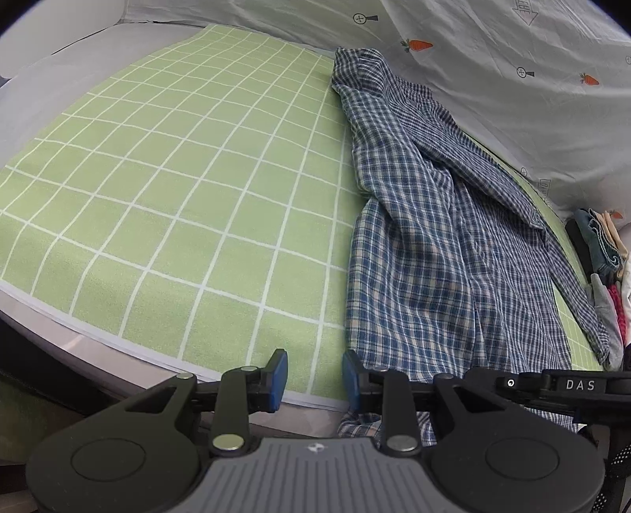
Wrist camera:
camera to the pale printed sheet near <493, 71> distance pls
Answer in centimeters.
44.9 centimeters
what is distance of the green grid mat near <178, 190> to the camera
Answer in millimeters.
199 millimeters
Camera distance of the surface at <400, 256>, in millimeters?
229 millimeters
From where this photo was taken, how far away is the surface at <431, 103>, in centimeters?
50.4 centimeters
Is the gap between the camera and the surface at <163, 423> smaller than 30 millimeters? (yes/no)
no
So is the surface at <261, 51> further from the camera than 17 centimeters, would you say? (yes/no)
yes
